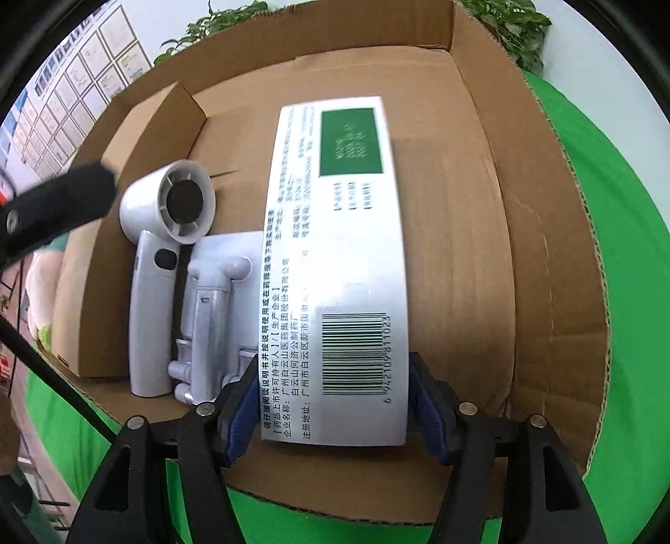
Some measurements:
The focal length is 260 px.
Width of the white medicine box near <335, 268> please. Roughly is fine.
0.06 m

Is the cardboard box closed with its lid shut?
No, it is open.

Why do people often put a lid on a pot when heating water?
A lid traps heat, so the water boils sooner and less energy is wasted.

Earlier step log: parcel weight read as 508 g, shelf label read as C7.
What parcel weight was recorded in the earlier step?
508 g.

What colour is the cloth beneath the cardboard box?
Bright green.

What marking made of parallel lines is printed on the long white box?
It has a barcode with digits beside it.

